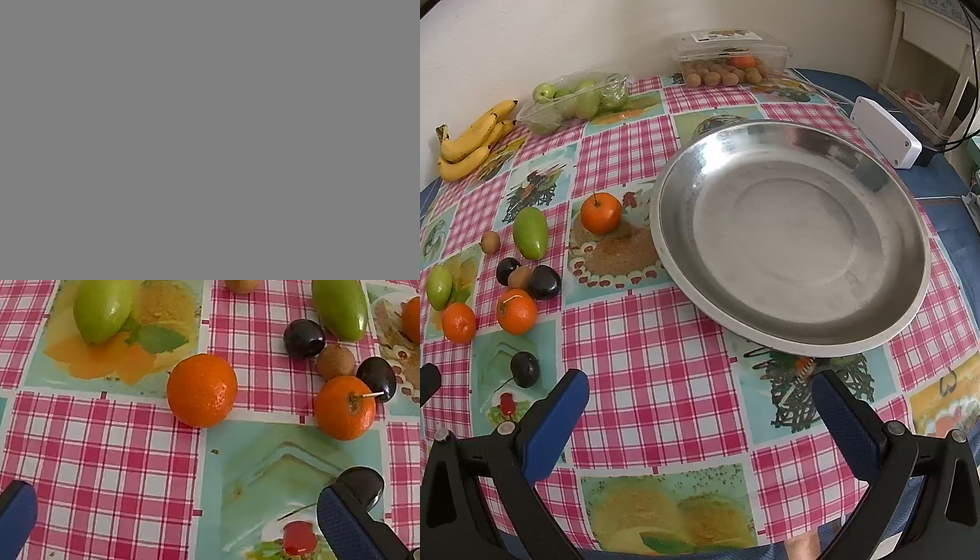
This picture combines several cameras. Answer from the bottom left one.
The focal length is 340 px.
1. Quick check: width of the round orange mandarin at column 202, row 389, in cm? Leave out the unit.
3.6
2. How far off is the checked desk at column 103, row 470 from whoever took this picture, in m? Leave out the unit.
0.183
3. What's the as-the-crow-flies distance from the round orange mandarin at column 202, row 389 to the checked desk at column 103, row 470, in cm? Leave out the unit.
7.3
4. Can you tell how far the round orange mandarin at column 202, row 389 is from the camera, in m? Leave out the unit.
0.167
